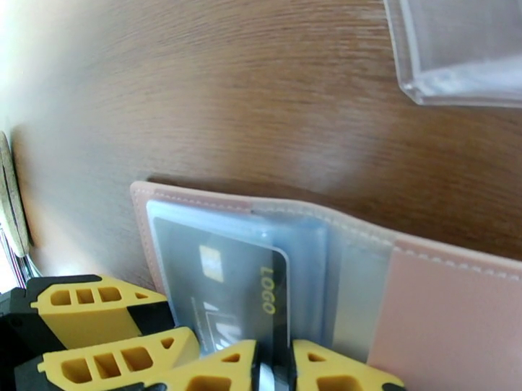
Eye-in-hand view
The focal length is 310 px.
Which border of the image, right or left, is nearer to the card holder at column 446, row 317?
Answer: Right.
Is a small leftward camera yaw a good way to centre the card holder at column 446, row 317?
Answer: No.
